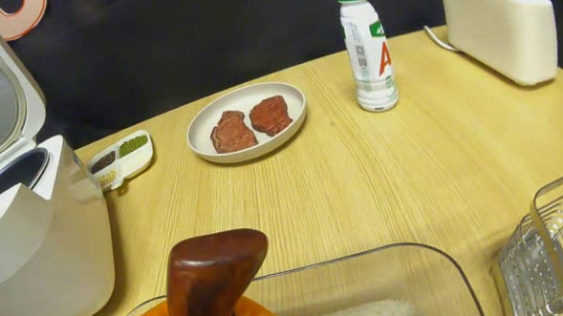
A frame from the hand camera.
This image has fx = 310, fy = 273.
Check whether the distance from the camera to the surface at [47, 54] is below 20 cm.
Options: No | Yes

No

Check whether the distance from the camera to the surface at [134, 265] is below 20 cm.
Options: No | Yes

No

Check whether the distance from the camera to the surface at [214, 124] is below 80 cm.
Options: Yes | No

Yes

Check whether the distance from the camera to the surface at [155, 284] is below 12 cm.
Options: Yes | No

No

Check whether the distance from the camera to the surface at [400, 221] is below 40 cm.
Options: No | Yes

Yes

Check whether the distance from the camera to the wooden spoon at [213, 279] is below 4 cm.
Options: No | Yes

No

